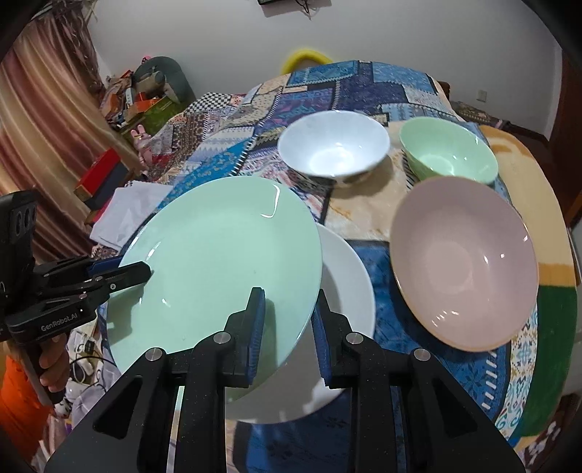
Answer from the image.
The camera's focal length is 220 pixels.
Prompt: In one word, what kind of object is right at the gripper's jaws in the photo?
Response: Dish

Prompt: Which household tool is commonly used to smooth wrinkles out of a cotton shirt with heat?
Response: A clothes iron is commonly used to smooth out the wrinkles.

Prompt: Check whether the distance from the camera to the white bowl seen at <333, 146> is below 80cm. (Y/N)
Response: Y.

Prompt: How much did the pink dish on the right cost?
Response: The photo can't tell us what the pink dish cost.

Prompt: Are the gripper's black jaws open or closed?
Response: The gripper's jaws are open.

